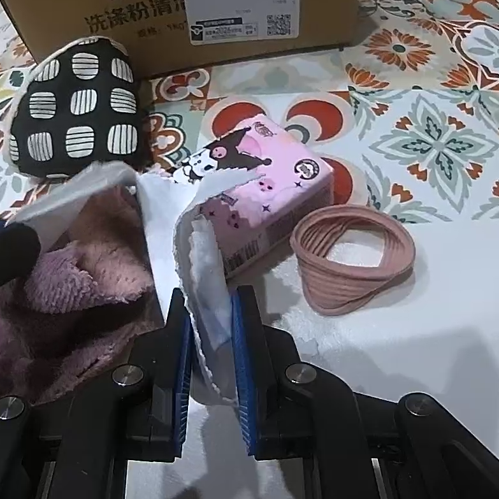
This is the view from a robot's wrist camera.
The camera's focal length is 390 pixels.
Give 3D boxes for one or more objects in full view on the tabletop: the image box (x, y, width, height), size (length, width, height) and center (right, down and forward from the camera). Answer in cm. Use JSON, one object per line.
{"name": "pink hair tie", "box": [291, 205, 125, 110], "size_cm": [4.7, 4.1, 1.9], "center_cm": [4.3, 0.3, 15.9]}

